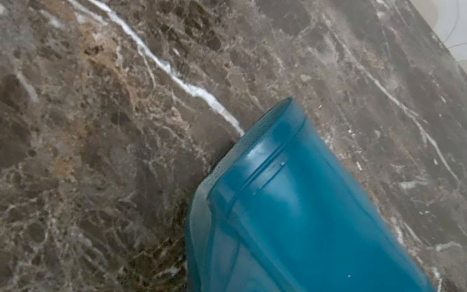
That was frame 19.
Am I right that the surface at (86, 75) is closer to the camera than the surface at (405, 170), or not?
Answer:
Yep
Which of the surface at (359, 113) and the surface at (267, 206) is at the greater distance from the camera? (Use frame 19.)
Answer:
The surface at (359, 113)
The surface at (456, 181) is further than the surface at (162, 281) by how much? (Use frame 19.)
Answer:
About 206 millimeters
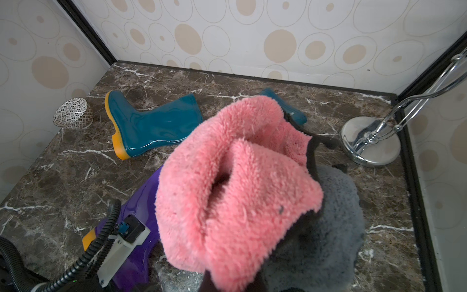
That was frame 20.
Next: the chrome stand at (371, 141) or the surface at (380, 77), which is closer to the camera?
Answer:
The chrome stand at (371, 141)
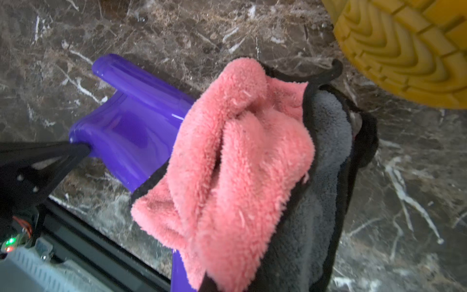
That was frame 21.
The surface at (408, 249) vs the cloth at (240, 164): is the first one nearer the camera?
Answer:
Nope
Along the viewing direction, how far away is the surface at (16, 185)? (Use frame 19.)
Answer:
About 138 millimeters
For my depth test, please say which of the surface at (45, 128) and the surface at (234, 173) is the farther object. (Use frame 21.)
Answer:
The surface at (45, 128)
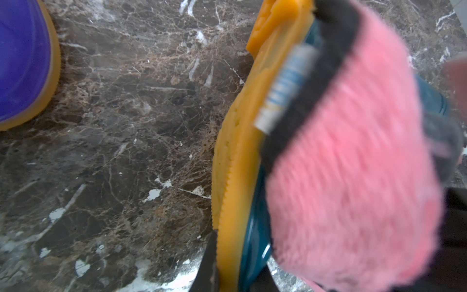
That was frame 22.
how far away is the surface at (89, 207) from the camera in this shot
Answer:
About 122 millimeters
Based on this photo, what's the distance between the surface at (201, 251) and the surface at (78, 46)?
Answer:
About 191 millimeters
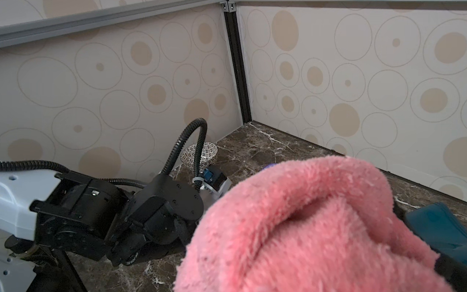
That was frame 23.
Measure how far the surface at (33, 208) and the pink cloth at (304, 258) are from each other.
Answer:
About 319 millimeters
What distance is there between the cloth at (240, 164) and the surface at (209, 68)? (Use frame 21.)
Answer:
About 177 millimeters
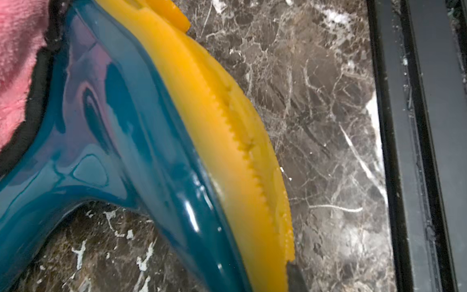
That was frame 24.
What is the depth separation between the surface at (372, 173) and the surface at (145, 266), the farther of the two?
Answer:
About 32 millimeters
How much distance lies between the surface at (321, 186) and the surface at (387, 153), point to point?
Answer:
About 41 millimeters
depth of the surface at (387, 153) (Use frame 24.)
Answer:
About 144 millimeters
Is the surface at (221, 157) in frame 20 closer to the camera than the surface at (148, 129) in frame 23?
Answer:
Yep
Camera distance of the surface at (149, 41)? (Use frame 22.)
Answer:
About 153 millimeters
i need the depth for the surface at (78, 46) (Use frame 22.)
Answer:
About 137 millimeters
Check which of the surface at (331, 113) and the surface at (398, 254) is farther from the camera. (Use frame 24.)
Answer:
The surface at (331, 113)
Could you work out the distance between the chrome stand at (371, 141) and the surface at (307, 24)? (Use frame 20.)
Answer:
About 353 millimeters
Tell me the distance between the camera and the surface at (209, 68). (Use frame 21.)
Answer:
About 210 millimeters
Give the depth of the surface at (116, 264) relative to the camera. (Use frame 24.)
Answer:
About 181 millimeters
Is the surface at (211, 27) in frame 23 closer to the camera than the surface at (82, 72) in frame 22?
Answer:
Nope
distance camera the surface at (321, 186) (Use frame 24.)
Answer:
About 149 millimeters
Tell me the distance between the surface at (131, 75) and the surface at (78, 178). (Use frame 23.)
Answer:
About 497 millimeters
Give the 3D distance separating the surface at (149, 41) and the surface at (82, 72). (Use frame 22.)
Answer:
About 60 millimeters
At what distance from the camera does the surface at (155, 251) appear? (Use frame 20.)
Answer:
About 402 millimeters
